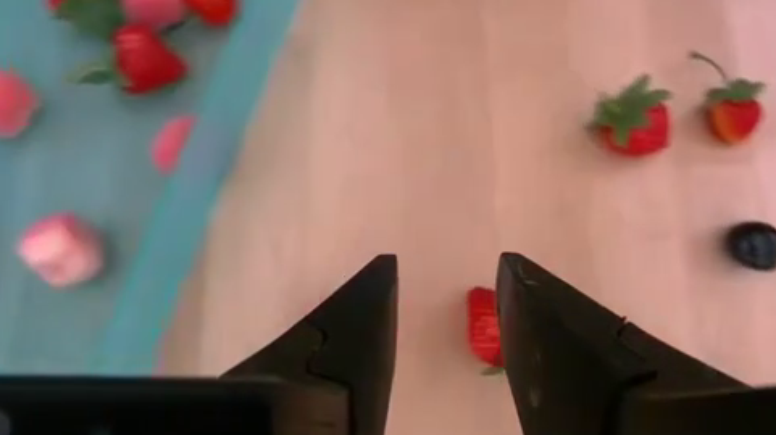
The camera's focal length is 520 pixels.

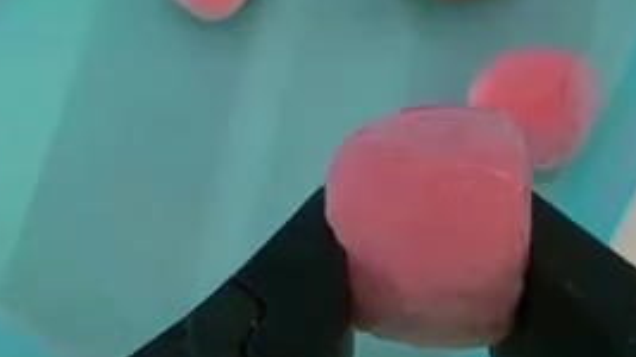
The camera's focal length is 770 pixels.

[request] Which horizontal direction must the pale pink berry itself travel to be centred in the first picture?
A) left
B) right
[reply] B
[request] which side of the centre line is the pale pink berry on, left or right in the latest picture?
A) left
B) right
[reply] B
